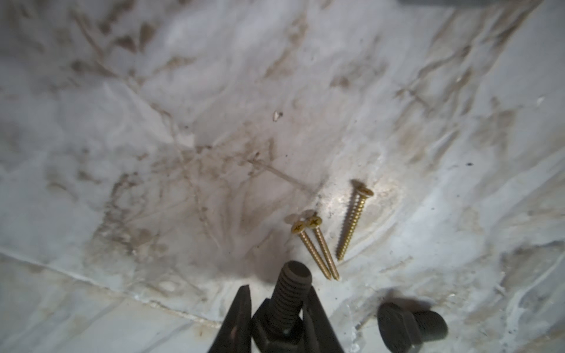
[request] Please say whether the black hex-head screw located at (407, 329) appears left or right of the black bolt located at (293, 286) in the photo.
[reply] Right.
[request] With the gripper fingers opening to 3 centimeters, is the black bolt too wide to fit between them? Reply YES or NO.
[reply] NO.
